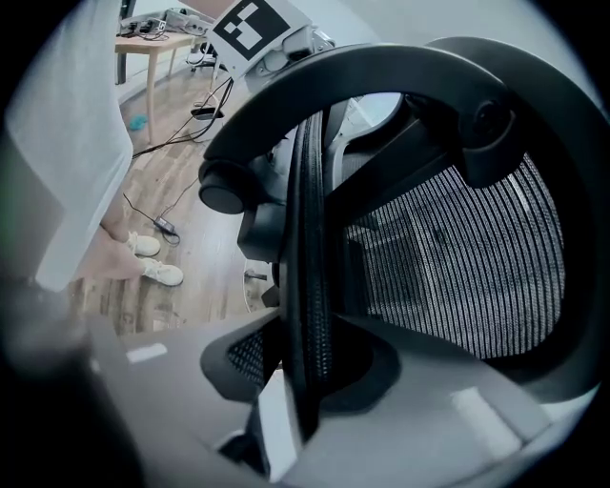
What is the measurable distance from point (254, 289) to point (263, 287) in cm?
6.4

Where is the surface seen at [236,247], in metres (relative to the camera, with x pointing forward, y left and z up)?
(0.943, 0.485, -0.064)

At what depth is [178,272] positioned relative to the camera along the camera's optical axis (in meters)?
0.646

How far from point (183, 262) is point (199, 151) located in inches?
36.59

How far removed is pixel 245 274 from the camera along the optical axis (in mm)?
922

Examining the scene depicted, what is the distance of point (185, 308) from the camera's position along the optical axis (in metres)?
0.634

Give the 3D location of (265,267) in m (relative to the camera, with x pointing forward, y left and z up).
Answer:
(1.025, 0.303, -0.215)

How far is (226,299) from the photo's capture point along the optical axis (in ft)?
2.612

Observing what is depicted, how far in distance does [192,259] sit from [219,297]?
0.951 feet

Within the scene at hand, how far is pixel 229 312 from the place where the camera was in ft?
2.563

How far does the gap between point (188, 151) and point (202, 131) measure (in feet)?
0.677

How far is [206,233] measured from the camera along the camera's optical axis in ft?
2.745

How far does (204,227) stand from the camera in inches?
33.06

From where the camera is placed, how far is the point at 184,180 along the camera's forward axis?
32.29 inches

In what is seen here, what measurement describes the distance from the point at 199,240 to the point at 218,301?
0.404 metres

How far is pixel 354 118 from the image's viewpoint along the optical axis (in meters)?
2.320

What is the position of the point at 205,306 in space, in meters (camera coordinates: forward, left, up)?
(0.707, 0.603, -0.408)
